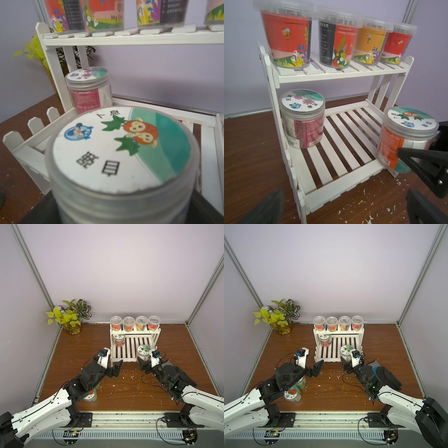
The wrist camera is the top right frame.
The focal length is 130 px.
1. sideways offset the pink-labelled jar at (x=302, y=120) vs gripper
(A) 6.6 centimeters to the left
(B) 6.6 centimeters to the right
(A)
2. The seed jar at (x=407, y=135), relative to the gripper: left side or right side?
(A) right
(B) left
(A)
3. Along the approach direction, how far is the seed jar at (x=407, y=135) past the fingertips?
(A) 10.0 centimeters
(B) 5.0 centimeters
(A)
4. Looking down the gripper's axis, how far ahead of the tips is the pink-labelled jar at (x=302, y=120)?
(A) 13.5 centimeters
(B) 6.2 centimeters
(A)
